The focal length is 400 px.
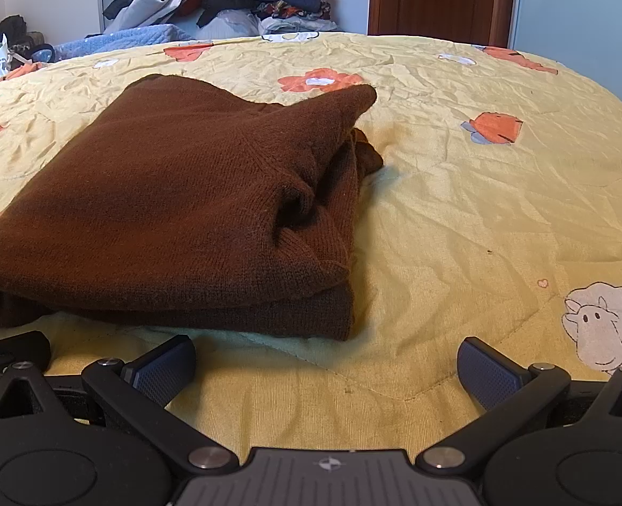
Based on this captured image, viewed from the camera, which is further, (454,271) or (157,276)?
(454,271)

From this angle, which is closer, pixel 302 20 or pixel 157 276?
pixel 157 276

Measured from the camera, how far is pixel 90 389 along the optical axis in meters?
0.073

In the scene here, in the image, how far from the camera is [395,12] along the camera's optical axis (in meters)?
2.116

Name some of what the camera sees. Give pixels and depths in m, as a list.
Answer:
- garment (184, 204): 0.164 m

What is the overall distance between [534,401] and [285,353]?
0.095 meters

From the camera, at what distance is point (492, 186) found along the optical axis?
0.240m

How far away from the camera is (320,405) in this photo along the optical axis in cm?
12.9

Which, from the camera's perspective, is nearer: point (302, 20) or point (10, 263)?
point (10, 263)

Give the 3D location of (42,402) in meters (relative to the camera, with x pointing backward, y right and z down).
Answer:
(-0.063, -0.055, 0.030)

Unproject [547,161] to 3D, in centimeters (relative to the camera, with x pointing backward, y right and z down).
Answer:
(-27.0, 18.6, -7.3)

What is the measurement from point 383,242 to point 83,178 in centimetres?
15.6

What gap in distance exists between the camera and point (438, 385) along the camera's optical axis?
0.440 ft

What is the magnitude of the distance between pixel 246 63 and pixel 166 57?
179 mm

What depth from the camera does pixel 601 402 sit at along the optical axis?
0.062m

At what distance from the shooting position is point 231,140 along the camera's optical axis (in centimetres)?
18.7

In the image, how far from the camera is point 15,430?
5.3 centimetres

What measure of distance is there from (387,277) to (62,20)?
3069 millimetres
